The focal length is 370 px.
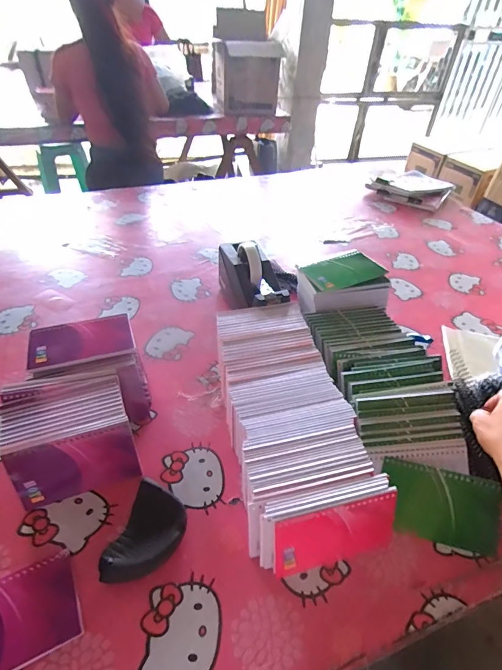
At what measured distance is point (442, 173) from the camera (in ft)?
7.314

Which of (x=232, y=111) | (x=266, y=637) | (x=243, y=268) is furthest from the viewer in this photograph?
(x=232, y=111)

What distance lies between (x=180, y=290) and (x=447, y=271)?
59.0cm

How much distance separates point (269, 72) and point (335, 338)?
6.011 ft

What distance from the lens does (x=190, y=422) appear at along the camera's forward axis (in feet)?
1.650

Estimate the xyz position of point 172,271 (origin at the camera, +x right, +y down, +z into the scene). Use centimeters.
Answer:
(-16.9, -13.2, 78.4)

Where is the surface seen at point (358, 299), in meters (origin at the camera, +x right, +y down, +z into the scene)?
(0.177, -0.056, 0.615)

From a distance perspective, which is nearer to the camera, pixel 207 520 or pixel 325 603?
pixel 325 603

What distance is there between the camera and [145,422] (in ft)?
1.616

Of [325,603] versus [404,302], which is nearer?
[325,603]

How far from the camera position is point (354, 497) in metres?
0.356

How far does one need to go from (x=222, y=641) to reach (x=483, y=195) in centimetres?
223.7

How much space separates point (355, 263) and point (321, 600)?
48.0 centimetres

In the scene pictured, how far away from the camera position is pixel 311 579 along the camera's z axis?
362 millimetres

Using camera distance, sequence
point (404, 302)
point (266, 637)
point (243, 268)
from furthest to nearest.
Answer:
point (404, 302)
point (243, 268)
point (266, 637)

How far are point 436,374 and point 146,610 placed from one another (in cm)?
44.3

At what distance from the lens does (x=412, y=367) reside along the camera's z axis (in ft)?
1.668

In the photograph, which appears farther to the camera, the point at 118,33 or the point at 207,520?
the point at 118,33

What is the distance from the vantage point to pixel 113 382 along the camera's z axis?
44.6cm

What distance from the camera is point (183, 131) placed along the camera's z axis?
1869 millimetres

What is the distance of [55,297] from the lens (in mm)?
695

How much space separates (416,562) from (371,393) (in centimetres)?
19.0

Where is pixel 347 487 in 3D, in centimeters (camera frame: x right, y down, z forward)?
(9.6, 15.4, 36.2)
